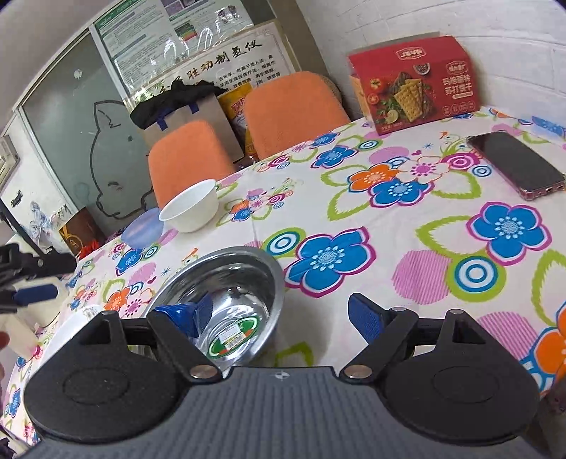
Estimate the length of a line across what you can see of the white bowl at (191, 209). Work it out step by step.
Real size ~ 9.1 cm
Opposite edges: (169, 224), (216, 193)
Size in pixels = sqrt((216 - 169)**2 + (224 - 193)**2) = 56 px
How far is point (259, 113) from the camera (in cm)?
92.9
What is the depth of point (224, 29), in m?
1.07
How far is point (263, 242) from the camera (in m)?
0.32
